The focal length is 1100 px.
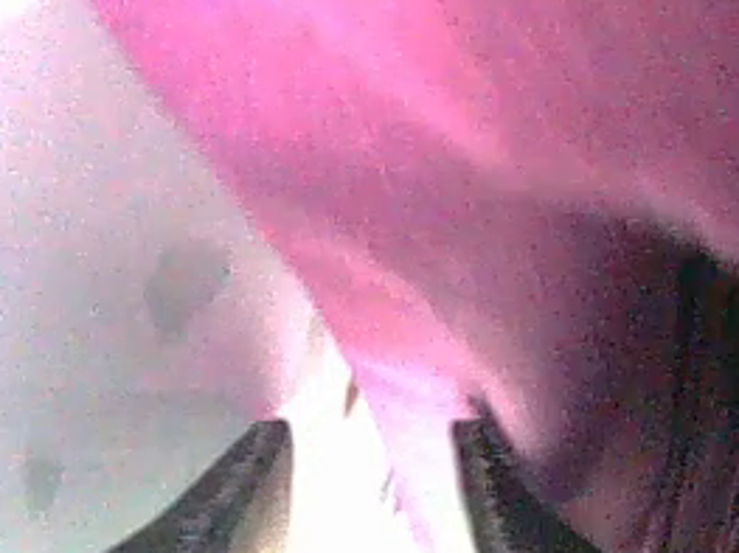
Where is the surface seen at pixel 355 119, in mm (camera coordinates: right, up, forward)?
(-1, 16, 111)

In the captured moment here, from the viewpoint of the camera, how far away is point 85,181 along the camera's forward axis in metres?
0.104

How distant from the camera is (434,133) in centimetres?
11.0

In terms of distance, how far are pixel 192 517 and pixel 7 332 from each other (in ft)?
0.081

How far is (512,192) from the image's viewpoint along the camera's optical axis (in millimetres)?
113

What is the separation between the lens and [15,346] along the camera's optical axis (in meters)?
0.104

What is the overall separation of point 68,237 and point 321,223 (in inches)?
1.25

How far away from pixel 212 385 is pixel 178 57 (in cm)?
4.7

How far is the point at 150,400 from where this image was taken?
12.7 centimetres

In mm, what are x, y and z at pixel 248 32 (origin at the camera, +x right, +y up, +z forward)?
(-11, 23, 104)

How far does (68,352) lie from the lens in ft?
0.363

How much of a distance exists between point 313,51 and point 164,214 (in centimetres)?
2.5

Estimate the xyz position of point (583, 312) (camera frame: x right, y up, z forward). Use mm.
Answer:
(24, -4, 124)

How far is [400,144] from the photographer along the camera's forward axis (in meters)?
0.113

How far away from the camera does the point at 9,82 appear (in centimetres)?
9.2

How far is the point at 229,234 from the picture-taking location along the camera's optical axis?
12.9 centimetres

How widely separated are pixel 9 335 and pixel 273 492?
3.0cm
